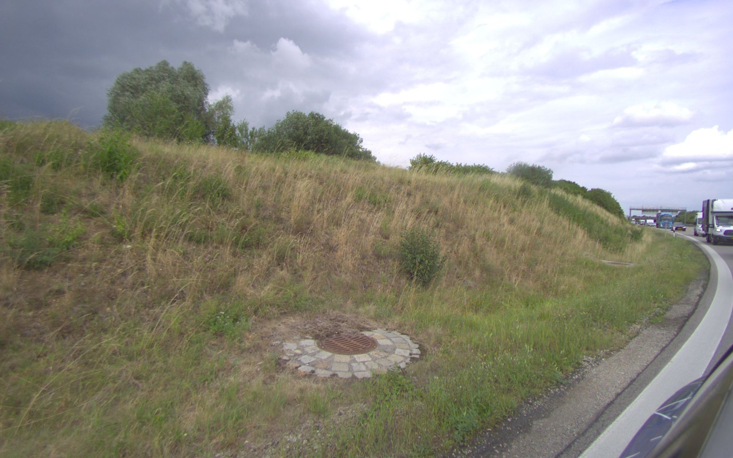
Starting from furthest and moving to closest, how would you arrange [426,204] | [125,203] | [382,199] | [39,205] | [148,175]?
[426,204] → [382,199] → [148,175] → [125,203] → [39,205]

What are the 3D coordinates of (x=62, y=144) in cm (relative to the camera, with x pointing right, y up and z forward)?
(-538, 144, 665)

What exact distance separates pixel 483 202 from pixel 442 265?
8.13m

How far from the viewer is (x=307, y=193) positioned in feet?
29.9

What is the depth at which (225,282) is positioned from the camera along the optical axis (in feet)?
18.6

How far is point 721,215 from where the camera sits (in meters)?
26.9

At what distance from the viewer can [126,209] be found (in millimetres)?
6156

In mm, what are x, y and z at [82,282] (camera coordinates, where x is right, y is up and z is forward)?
(-3594, -651, 4773)

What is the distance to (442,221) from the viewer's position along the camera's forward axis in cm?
1152

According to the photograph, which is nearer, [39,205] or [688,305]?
[39,205]

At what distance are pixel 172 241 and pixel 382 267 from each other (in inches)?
155

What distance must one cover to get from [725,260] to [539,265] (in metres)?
9.12

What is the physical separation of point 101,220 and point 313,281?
340 cm

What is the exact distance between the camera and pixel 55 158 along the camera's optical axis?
6222mm

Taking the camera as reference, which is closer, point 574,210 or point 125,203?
point 125,203

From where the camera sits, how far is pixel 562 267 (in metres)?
13.1

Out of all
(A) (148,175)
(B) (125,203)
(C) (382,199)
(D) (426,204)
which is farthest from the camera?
(D) (426,204)

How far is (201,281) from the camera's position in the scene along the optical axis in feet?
17.4

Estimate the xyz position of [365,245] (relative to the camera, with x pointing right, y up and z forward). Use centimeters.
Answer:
(-1, -36, 849)

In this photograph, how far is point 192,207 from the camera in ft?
23.0

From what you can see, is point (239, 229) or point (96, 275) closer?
point (96, 275)

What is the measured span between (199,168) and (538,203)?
1864 centimetres

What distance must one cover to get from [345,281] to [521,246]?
853 centimetres
